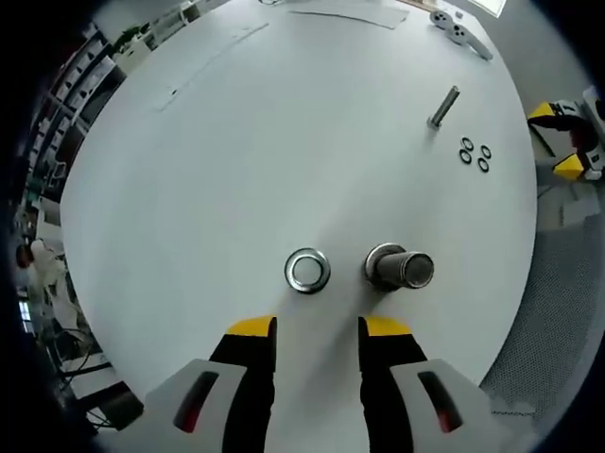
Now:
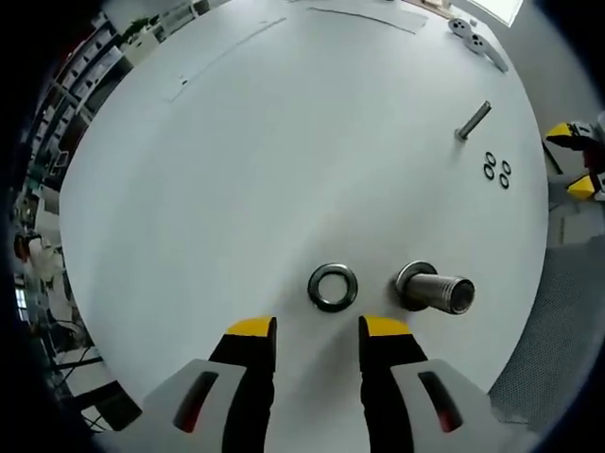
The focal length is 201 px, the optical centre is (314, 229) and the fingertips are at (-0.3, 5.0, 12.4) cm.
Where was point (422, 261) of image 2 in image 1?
[391, 244]
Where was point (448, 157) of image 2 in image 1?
[421, 144]
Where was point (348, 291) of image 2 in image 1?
[322, 274]
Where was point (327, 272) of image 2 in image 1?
[301, 258]
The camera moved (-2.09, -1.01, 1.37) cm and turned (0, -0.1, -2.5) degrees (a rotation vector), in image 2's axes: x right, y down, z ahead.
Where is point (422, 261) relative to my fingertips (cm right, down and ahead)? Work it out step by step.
In image 1: (391, 244)
Lens distortion: too large to triangulate
Depth ≈ 13.1 cm
Right of the camera ≈ 7.9 cm
Down from the camera ≈ 2.4 cm
From the fingertips = (right, down, depth) - fingertips = (7.9, 2.4, 13.1) - (-0.3, 5.0, 12.4) = (8.2, -2.6, 0.7) cm
Between the fingers? no
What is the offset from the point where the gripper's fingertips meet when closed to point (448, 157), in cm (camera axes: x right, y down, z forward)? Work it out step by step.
In image 1: (421, 144)
Lens distortion: too large to triangulate
Depth ≈ 15.9 cm
Right of the camera ≈ 13.5 cm
Down from the camera ≈ -7.3 cm
From the fingertips = (right, down, depth) - fingertips = (13.5, -7.3, 15.9) - (-0.3, 5.0, 12.4) = (13.8, -12.3, 3.5) cm
Between the fingers? no
